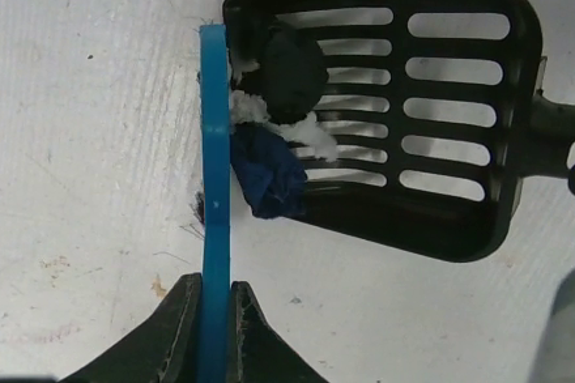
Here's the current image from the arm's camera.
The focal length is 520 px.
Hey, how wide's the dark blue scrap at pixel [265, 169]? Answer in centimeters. 2.6 cm.
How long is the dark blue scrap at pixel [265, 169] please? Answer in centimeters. 4.2 cm.
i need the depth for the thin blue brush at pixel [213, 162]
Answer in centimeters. 13.4 cm.
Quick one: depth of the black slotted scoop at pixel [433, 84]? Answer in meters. 0.193 m.
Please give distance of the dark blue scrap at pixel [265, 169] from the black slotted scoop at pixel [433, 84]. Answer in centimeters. 7.1 cm.
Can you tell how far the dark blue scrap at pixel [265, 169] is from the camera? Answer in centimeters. 20.9 cm.
